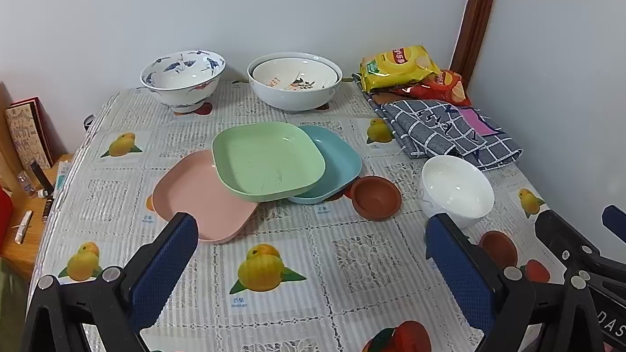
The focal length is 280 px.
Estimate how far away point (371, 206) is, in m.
0.37
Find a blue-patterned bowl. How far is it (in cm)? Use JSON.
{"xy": [182, 79], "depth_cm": 55.9}
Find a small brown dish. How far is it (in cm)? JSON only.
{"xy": [375, 196], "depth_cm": 38.5}
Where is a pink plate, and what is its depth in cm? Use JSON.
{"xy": [192, 188], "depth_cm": 36.2}
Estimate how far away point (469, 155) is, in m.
0.46
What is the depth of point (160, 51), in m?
0.55
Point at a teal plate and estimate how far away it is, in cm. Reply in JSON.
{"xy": [343, 162], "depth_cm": 43.1}
